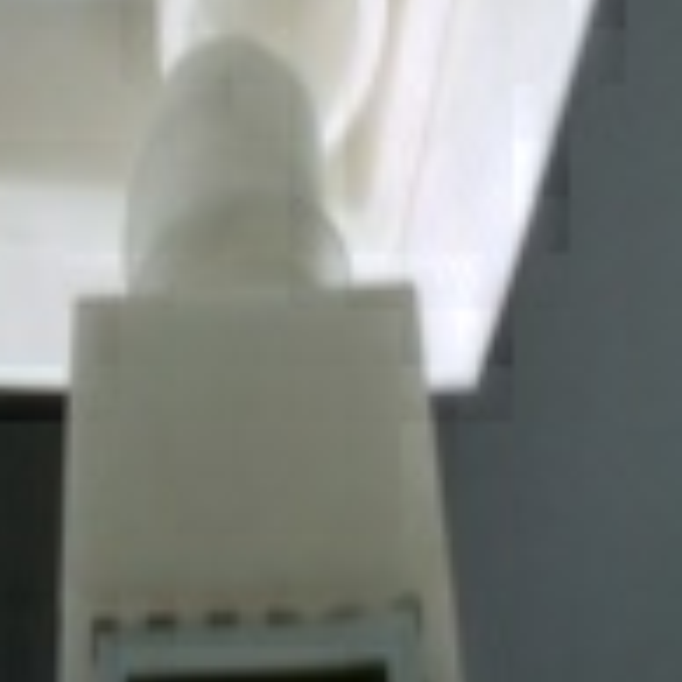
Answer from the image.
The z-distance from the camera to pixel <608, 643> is 31.7 centimetres.
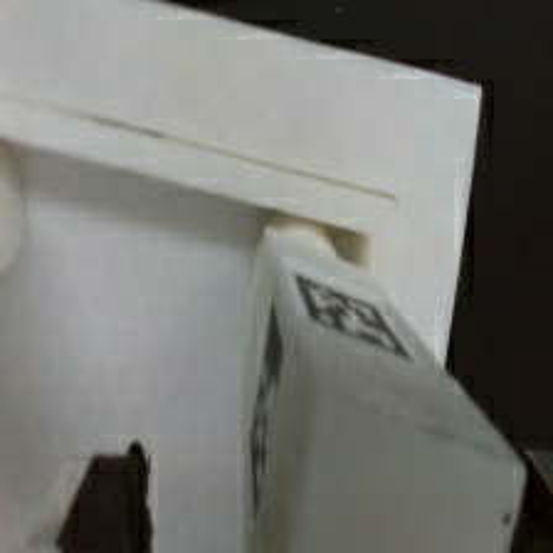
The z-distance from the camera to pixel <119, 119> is 11.3 centimetres.
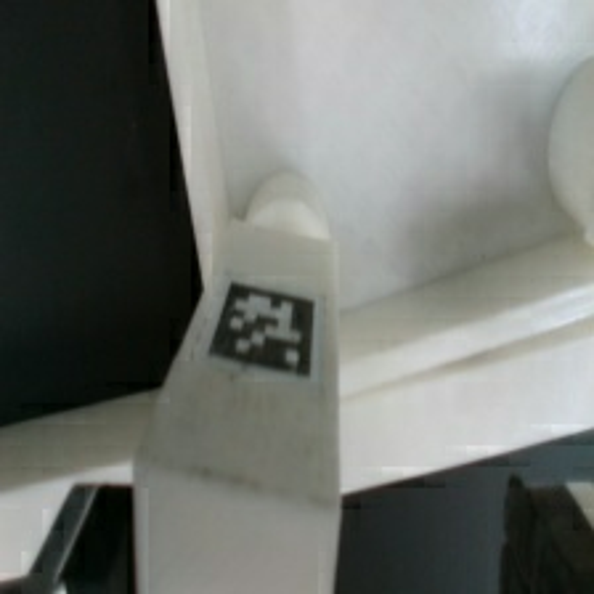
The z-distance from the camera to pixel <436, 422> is 14.6 centimetres.
